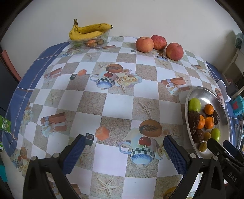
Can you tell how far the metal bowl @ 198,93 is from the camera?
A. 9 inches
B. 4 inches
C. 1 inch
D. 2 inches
A
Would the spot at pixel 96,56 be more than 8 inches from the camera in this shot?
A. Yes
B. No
A
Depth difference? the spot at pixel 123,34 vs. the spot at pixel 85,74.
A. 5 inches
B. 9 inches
A
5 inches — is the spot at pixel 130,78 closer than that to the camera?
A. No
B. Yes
A
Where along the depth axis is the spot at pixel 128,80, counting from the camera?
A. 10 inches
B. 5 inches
A
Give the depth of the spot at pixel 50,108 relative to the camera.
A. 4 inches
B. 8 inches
B
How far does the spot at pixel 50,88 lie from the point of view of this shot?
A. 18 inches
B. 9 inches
B
